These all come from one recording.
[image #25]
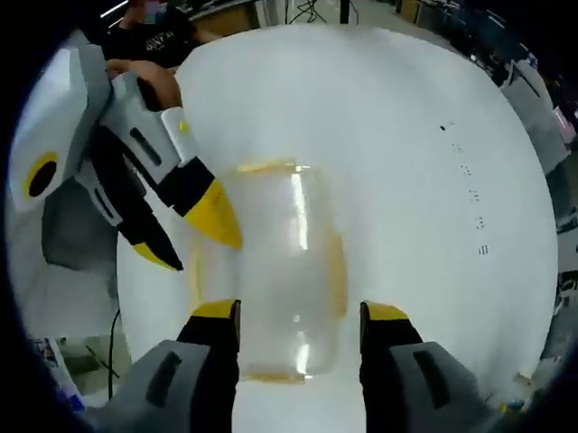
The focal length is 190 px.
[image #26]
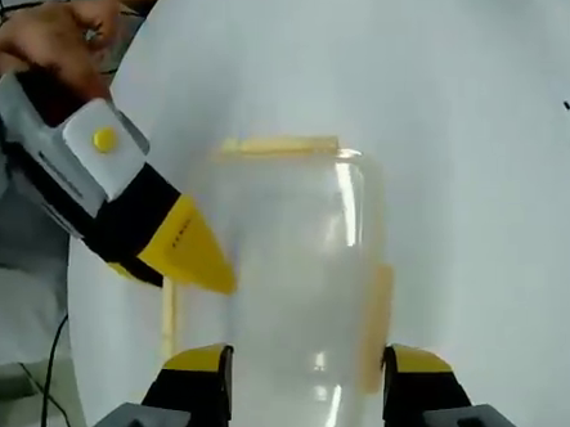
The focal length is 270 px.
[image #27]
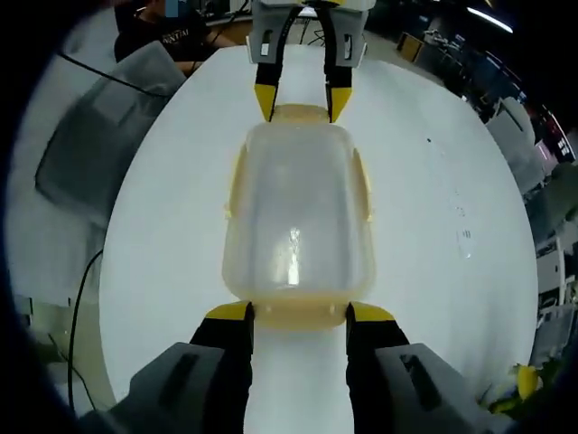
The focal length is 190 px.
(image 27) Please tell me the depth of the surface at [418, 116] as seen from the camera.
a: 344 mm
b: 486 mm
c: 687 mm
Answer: a: 344 mm
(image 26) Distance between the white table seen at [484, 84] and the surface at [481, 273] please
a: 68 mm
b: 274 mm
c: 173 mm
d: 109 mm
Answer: c: 173 mm
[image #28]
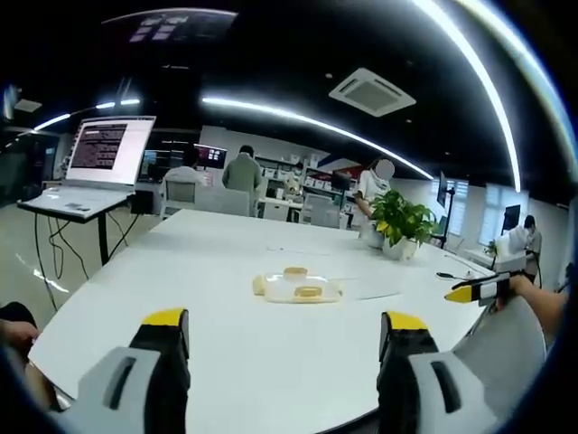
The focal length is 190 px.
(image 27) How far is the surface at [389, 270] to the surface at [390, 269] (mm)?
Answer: 3 mm
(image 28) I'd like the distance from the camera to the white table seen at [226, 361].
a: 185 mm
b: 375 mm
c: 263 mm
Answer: a: 185 mm
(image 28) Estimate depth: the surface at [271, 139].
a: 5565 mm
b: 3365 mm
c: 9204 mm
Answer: a: 5565 mm
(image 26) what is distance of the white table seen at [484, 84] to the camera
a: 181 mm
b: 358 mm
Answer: a: 181 mm
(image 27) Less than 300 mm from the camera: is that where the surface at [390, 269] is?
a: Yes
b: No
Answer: a: Yes
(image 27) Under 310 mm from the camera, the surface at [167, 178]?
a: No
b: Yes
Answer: b: Yes
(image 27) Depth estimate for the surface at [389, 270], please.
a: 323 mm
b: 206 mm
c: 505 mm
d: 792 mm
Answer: b: 206 mm
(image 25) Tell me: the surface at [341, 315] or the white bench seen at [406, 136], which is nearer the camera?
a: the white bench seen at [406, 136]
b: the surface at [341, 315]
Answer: b: the surface at [341, 315]
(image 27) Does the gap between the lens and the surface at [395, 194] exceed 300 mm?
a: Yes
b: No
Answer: b: No
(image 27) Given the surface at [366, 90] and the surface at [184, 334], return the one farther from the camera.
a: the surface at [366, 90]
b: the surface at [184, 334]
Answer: a: the surface at [366, 90]
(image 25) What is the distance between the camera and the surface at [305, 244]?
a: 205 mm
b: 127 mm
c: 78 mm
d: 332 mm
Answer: a: 205 mm
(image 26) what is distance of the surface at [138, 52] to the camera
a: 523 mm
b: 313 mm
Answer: b: 313 mm
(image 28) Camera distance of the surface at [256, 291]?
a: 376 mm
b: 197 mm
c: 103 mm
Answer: a: 376 mm
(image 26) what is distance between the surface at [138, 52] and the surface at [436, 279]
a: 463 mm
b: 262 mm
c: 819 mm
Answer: a: 463 mm
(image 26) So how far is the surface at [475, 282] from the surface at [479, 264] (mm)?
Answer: 14 mm
